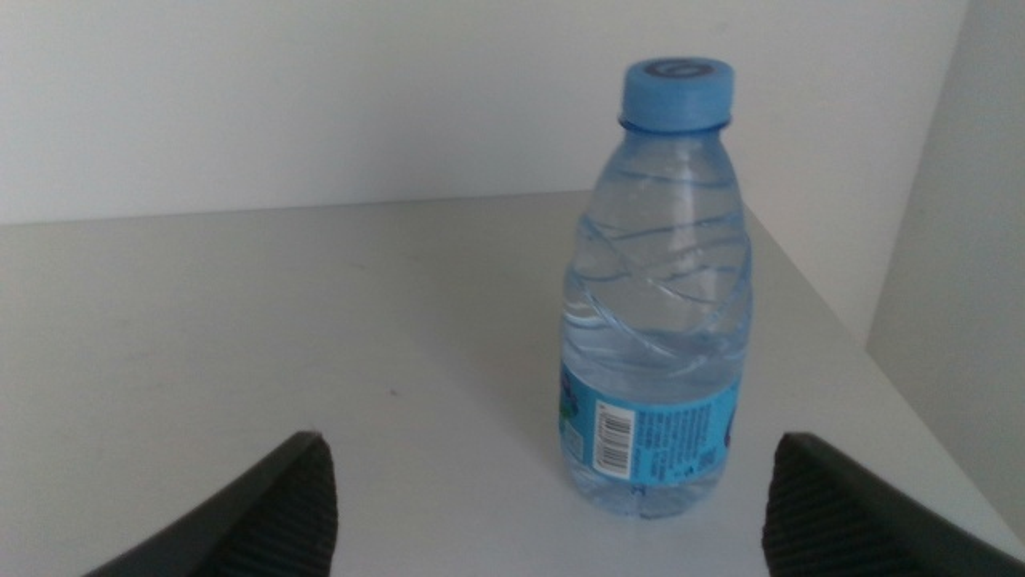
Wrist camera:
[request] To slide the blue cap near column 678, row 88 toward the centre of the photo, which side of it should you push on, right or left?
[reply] right
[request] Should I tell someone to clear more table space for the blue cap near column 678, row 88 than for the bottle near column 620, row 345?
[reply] no
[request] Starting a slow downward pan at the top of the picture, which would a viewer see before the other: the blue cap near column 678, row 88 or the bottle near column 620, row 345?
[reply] the blue cap
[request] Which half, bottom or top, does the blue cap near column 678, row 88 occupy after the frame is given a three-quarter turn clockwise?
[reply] top
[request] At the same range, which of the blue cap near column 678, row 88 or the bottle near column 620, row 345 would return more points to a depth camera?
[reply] the bottle
